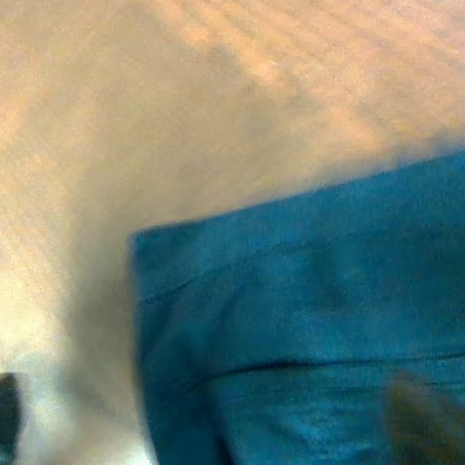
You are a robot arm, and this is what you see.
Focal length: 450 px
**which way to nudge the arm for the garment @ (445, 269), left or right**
right

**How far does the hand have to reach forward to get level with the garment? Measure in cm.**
9.6

